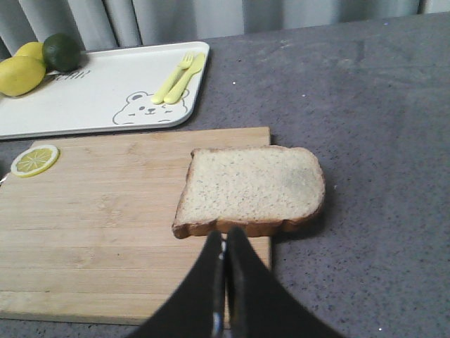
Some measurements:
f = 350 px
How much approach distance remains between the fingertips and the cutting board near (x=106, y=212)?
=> 0.222 m.
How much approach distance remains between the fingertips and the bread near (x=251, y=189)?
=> 0.205 m.
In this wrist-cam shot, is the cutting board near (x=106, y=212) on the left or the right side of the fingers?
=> Left.
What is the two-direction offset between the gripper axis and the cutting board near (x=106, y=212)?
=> Left: 0.126 m, down: 0.106 m.
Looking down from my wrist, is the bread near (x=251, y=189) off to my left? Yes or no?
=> No.
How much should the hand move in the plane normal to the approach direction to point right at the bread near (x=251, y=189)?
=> Right: 0.023 m, down: 0.071 m.
